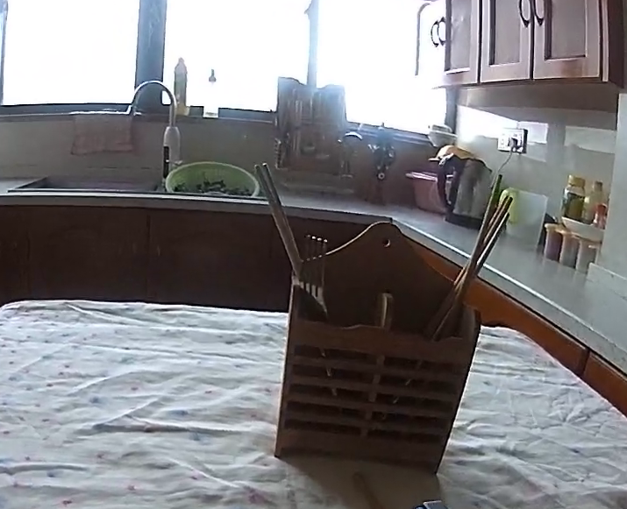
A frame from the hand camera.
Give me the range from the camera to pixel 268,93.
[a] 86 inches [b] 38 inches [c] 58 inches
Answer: a
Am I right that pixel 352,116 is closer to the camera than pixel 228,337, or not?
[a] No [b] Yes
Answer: a
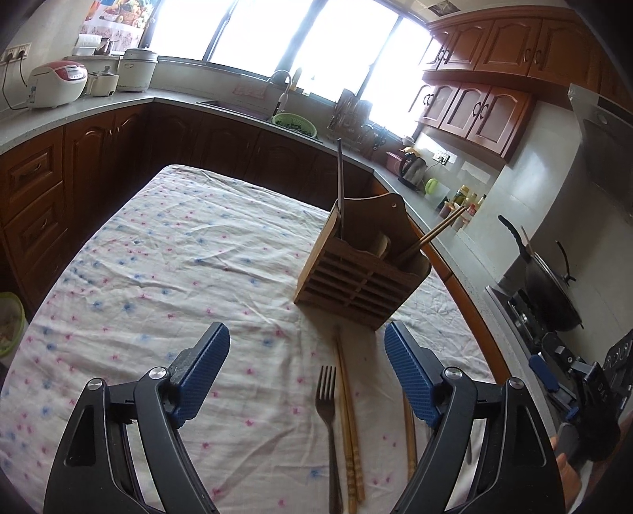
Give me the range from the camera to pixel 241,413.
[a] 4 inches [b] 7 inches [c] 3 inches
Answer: b
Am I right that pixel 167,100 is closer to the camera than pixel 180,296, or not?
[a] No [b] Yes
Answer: a
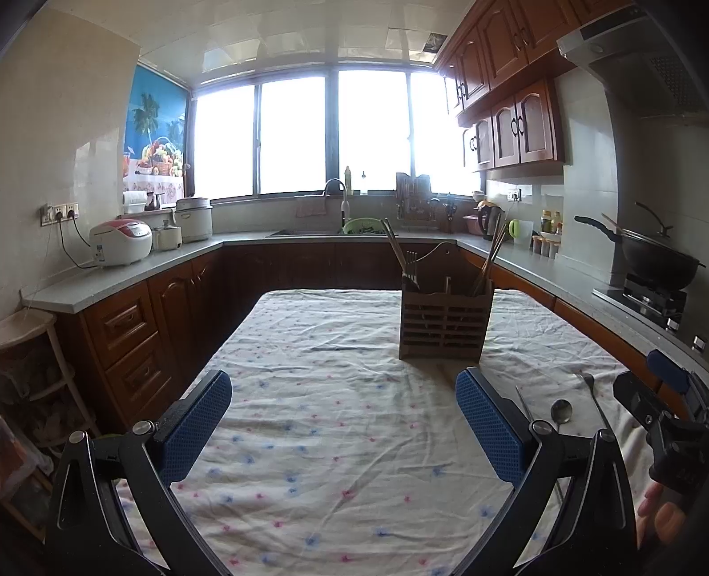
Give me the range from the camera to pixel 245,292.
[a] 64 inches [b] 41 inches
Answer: a
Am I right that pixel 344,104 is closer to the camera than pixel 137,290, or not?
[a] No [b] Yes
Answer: a
